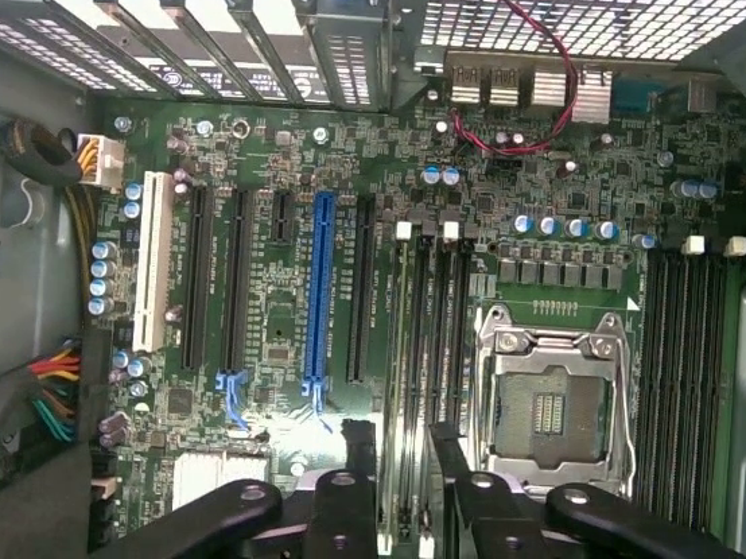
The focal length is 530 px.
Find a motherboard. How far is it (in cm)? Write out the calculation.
Position in the image: (306, 275)
Opposite edges: (96, 325), (648, 321)
Span in the image = √((648 - 96)² + (325 - 321)²) = 552 px
Physical span ≈ 27.5 cm
Depth = focal length · physical span / span in the image = 530 · 27.5 / 552 = 26.4 cm
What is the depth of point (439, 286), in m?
0.261
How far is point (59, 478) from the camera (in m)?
0.218
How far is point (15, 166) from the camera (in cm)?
20.4
